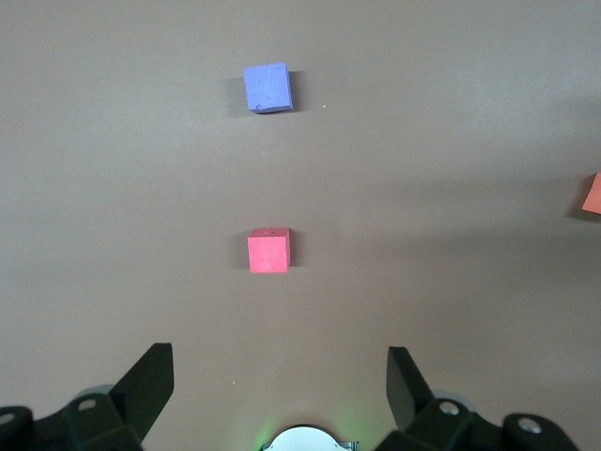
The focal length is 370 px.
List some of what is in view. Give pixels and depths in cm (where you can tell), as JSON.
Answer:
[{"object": "orange block", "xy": [593, 193]}, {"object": "purple-blue cube", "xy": [269, 88], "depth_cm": 51.9}, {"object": "red-pink cube", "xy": [269, 250], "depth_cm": 57.5}]

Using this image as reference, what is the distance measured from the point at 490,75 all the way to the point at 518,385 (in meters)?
0.555

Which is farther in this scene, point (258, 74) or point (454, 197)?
point (454, 197)

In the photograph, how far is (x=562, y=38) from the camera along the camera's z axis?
543 millimetres

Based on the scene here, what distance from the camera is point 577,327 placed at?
645 millimetres

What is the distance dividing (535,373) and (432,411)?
0.720 m

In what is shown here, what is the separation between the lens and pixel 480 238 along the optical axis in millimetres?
615

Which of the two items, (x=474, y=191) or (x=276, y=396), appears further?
(x=276, y=396)

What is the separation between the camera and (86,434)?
9.4cm

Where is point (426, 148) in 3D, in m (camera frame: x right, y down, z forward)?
(0.199, -0.130, 0.586)

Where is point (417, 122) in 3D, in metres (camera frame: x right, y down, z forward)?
(0.181, -0.170, 0.578)

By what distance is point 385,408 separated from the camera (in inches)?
27.45

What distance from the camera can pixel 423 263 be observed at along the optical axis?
0.630m

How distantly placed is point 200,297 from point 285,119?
347mm

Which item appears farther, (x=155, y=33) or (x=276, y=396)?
(x=276, y=396)

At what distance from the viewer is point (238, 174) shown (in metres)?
0.607

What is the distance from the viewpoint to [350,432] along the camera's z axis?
714 mm
